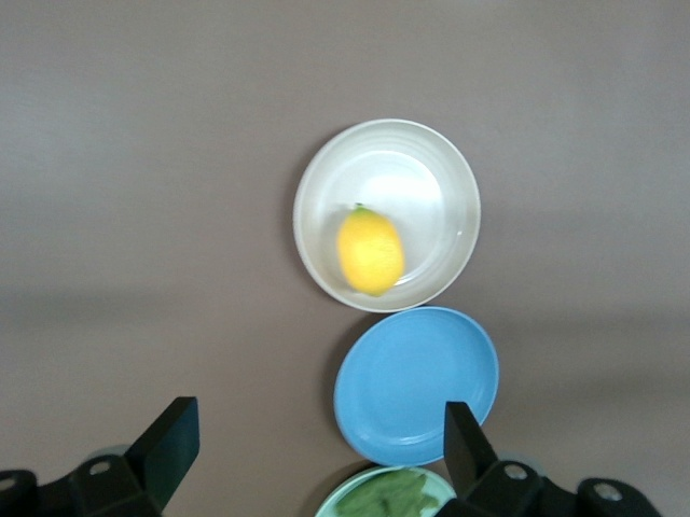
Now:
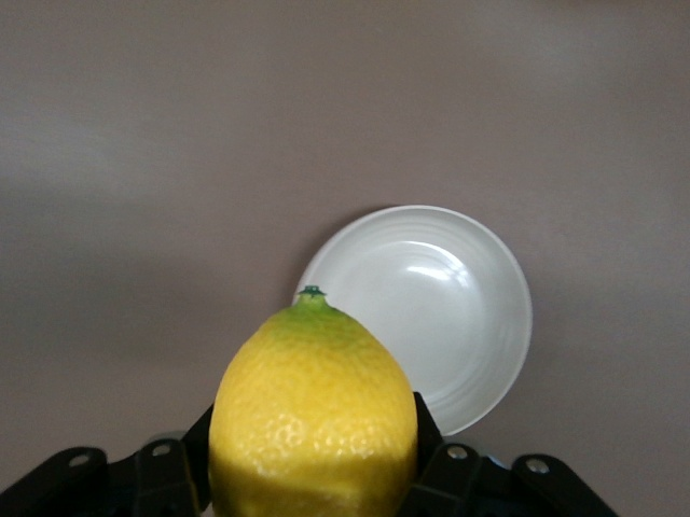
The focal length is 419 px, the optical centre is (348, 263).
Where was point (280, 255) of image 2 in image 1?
[277, 178]
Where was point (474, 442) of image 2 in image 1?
[449, 305]
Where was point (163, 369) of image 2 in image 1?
[197, 285]
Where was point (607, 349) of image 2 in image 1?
[540, 219]
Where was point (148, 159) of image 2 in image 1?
[152, 110]
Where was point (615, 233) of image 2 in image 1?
[537, 125]
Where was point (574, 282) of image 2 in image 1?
[510, 169]
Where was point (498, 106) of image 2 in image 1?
[435, 29]
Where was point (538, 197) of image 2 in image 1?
[475, 103]
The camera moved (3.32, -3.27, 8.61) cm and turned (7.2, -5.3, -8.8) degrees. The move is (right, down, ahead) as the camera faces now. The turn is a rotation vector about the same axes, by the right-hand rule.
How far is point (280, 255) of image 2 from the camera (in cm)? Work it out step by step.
Match in image 1: (277, 178)
Lens distortion: small
Corrected for the turn = (277, 178) rotated by (-7.2, 5.3, 8.8) degrees = (327, 226)
Disparity in x = 327 - 280 = 47 px
Pixels from centre = 327 - 348 = -21 px
Depth = (focal length · move right - pixels from centre · move ahead) / disparity = (419 · 3.32 - (-21) · 8.61) / 47 = (1391.08 - (-180.81)) / 47 = 1571.89 / 47 = 33.4 cm
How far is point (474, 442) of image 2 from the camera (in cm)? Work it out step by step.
Match in image 1: (449, 305)
Lens distortion: small
Corrected for the turn = (449, 305) rotated by (-7.2, 5.3, 8.8) degrees = (482, 380)
Disparity in y = 380 - 442 = -62 px
Pixels from centre = 380 - 263 = 117 px
Depth = (focal length · move down - pixels from centre · move ahead) / disparity = (419 · (-3.27) - 117 · 8.61) / (-62) = (-1370.13 - 1007.37) / (-62) = -2377.5 / (-62) = 38.3 cm
